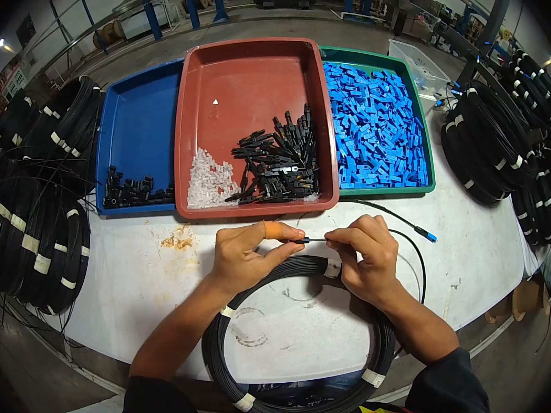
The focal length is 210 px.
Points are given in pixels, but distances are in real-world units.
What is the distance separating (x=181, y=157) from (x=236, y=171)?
0.103 m

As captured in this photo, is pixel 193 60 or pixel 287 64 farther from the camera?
pixel 287 64

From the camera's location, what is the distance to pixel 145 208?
34.7 centimetres

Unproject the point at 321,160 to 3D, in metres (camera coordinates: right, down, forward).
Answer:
(0.082, -0.081, 0.366)

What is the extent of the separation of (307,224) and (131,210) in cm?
33.7

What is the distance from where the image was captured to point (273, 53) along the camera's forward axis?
364 mm

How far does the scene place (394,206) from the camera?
361mm

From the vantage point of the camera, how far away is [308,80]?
1.204 feet

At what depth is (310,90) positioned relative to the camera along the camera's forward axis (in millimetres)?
366

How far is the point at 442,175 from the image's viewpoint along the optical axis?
386mm

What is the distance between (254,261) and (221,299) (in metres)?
0.071

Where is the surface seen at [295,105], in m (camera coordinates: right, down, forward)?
(0.038, -0.194, 0.373)

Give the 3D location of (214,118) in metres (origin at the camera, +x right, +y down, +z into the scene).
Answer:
(-0.116, -0.168, 0.369)

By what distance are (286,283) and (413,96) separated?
18.19 inches

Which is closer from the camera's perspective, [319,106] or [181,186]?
[181,186]

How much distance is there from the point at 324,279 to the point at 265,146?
24.7cm

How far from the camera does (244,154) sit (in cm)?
36.6

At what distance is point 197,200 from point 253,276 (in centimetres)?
17.3

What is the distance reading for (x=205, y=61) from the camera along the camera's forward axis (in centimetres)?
35.4

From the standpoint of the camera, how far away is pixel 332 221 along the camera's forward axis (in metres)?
0.356
